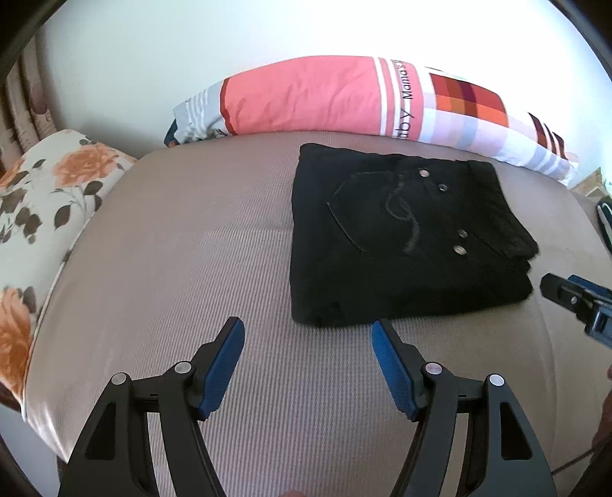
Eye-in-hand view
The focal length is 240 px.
pixel (240, 103) z-depth: 14.0 in
closest between pixel (331, 392) and pixel (467, 185): Pixel (331, 392)
lens-to-pixel (370, 151) distance: 13.6 in
how much farther pixel (450, 129) is than pixel (251, 407): 6.6 in
line length pixel (450, 129) to pixel (370, 151): 6.5 in
pixel (482, 298) depth (from camera): 6.5 in
